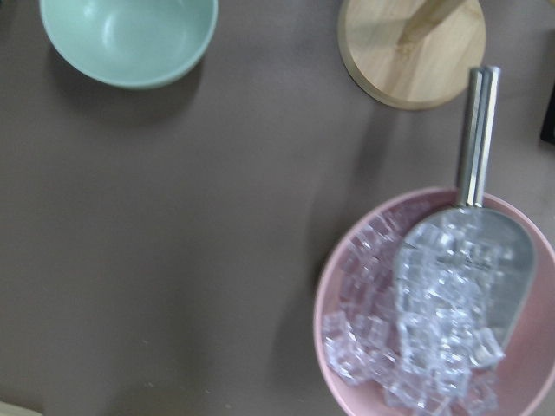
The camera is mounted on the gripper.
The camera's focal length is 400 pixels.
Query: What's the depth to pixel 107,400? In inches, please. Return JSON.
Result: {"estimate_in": 14.0}
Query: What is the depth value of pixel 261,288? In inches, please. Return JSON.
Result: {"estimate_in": 14.8}
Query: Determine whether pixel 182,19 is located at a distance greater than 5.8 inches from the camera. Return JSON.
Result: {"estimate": true}
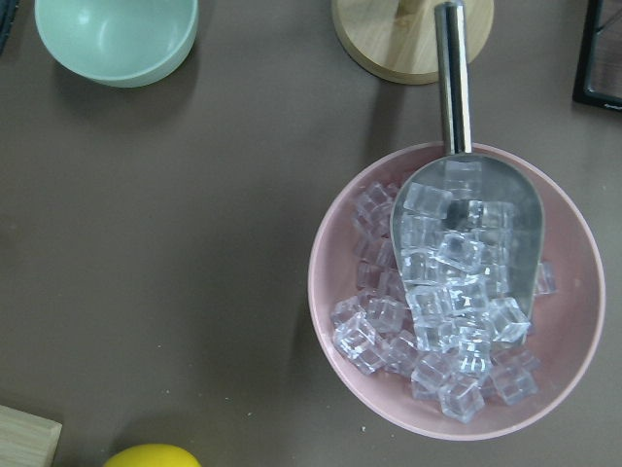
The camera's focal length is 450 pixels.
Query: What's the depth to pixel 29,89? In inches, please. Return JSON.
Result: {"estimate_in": 16.5}
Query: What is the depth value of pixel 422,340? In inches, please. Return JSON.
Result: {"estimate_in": 12.4}
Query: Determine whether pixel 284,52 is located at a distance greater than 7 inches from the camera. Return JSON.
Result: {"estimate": true}
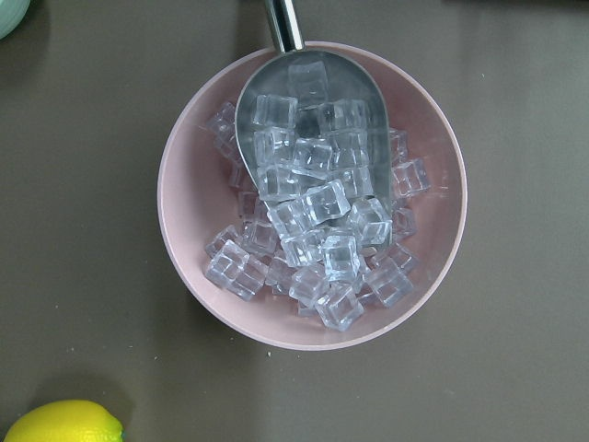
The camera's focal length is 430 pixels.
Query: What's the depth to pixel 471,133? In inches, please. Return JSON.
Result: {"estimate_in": 14.6}
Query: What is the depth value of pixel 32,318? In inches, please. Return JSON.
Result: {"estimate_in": 14.6}
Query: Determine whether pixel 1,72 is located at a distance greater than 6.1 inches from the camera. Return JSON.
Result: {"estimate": true}
